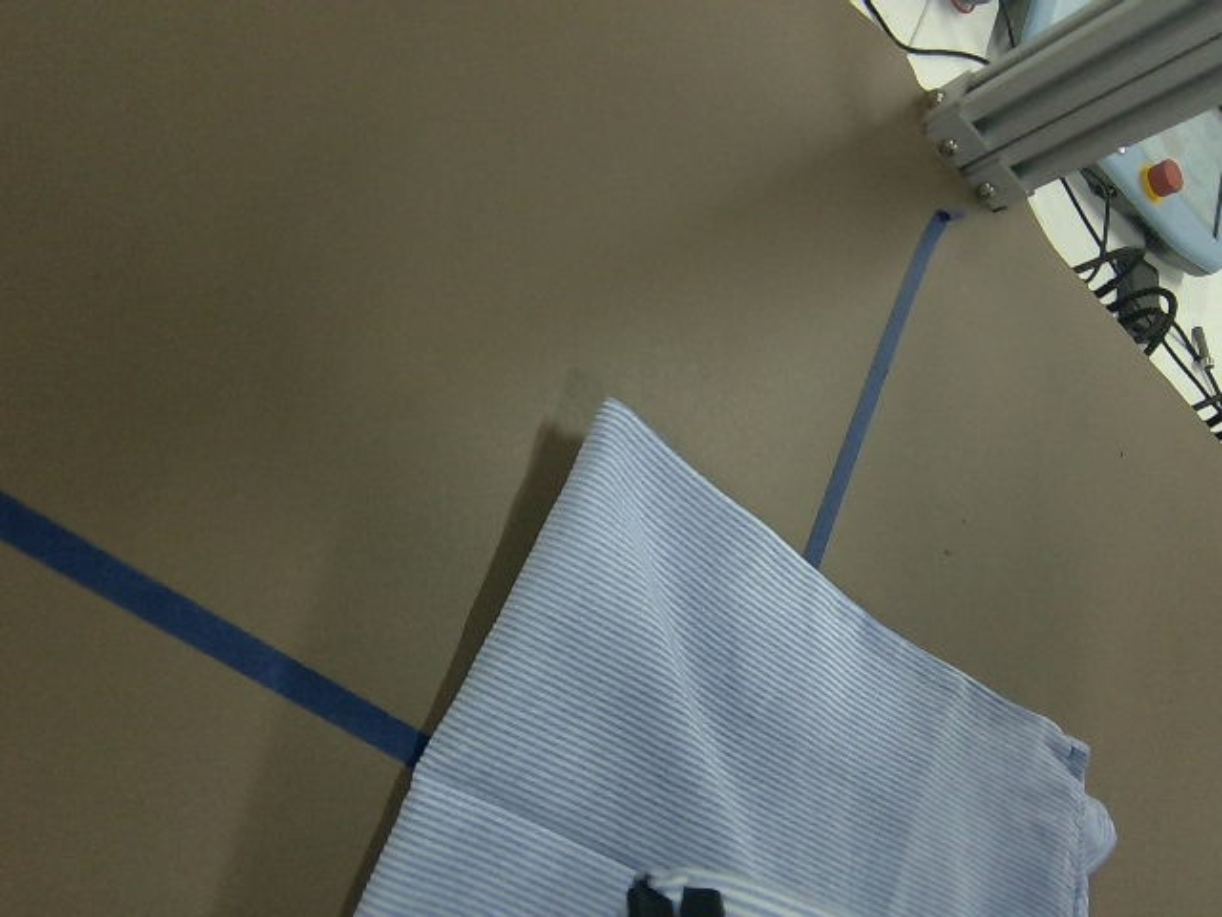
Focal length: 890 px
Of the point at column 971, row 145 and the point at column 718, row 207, the point at column 718, row 207 is lower.
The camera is 272 millimeters above the table.
